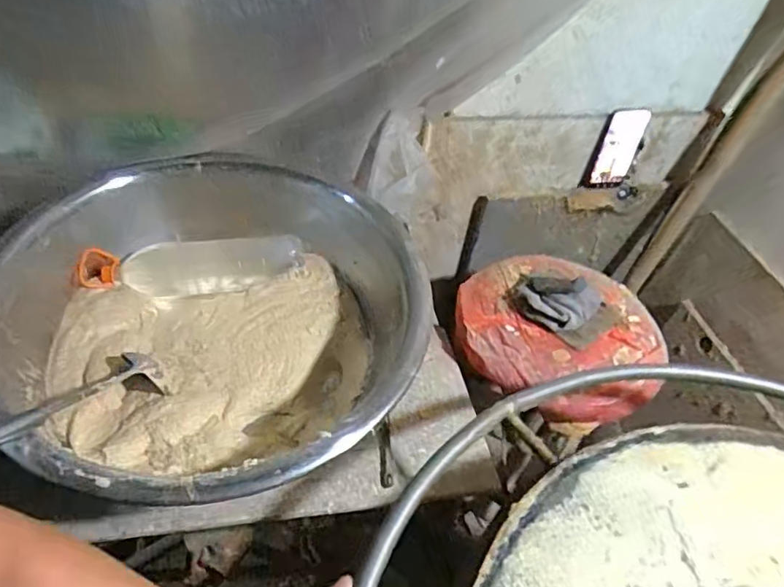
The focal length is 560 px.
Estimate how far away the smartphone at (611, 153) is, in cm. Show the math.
Opposite edges: (634, 108), (600, 188)
Physical size parallel to the image plane ≈ 16.6 cm
Apparent size = √((634 - 600)² + (188 - 108)²) = 87 px
Distance = focal length × physical size / apparent size = 560 × 16.6 / 87 = 106.9 cm
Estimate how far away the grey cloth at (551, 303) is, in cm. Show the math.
Opposite edges: (512, 299), (603, 302)
Physical size parallel to the image plane ≈ 14.6 cm
Apparent size = √((603 - 512)² + (302 - 299)²) = 91 px
Distance = focal length × physical size / apparent size = 560 × 14.6 / 91 = 89.8 cm
